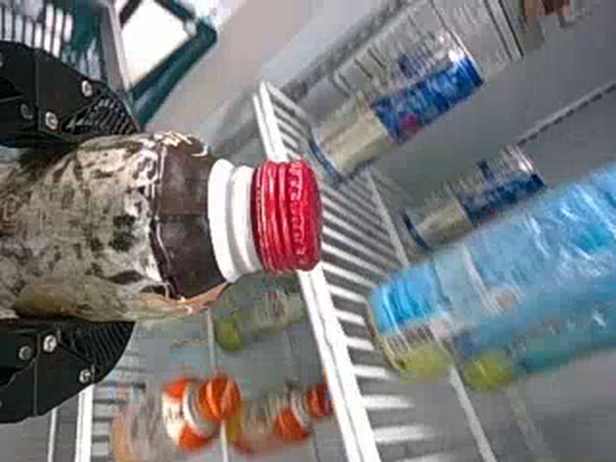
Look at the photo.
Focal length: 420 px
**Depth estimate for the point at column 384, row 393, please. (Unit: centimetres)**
Around 25 centimetres.

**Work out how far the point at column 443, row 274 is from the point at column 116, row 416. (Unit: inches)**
Around 13 inches.

